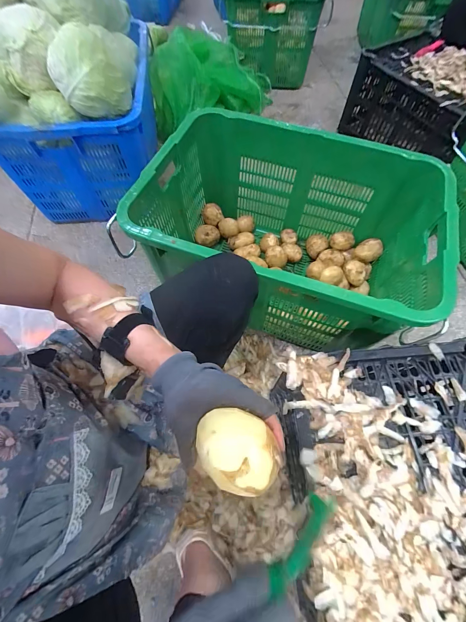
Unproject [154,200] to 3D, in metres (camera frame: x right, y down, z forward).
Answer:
(-0.187, -0.264, 0.665)

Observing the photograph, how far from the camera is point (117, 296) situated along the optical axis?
1.135ft

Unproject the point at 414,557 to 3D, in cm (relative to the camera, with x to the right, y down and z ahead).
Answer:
(25.0, 33.9, 38.3)

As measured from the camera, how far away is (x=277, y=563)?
209 millimetres

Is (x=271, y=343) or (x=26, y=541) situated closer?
(x=26, y=541)

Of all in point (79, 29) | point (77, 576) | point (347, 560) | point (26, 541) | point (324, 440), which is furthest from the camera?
point (79, 29)

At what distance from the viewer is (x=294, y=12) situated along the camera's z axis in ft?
4.876

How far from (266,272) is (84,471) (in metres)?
0.397

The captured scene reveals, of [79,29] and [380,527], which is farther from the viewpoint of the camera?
[79,29]

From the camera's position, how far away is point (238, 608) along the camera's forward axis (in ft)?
0.625

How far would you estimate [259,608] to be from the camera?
19.0cm

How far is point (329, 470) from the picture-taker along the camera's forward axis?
1.433 feet

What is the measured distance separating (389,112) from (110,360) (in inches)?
60.30

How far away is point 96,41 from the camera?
2.209ft

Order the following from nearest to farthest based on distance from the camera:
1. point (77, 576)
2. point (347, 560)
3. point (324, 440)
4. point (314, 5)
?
point (77, 576) → point (347, 560) → point (324, 440) → point (314, 5)

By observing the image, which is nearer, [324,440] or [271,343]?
[324,440]

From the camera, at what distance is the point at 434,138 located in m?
1.070

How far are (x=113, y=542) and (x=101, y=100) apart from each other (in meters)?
0.928

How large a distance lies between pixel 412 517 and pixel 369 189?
76.4 centimetres

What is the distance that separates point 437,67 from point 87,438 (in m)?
1.711

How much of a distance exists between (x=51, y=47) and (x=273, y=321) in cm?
86.1

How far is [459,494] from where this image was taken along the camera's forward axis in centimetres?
42.6

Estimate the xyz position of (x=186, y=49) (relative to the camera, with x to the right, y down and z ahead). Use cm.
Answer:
(-19.3, -108.9, 115.9)
